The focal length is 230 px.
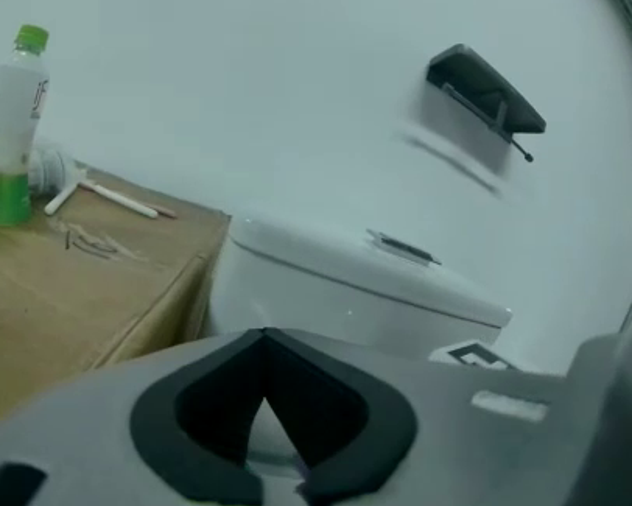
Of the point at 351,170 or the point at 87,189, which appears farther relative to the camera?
the point at 351,170

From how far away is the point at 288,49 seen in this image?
328 mm

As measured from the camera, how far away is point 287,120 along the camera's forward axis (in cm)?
37.4

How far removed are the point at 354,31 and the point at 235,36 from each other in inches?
8.91

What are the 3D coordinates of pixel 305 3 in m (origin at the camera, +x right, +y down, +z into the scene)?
(0.013, -0.461, 0.301)

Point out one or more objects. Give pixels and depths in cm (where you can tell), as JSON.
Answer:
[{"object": "tank", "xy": [360, 290], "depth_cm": 21.0}, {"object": "green bottle", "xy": [13, 134]}]

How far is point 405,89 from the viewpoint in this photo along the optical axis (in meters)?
0.40

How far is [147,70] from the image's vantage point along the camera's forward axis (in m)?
0.28

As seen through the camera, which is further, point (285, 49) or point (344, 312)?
point (285, 49)

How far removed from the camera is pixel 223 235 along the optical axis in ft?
1.07

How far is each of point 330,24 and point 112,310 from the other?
21.23 inches

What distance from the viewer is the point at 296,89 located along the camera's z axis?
35.8 cm

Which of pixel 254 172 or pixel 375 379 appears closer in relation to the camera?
pixel 375 379

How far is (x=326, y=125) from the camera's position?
1.284 feet

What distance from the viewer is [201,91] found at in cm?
32.0

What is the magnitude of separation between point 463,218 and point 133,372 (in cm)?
62.0

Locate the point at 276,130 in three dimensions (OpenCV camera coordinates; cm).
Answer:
(-6.3, -21.7, 37.5)

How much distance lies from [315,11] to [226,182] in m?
0.38
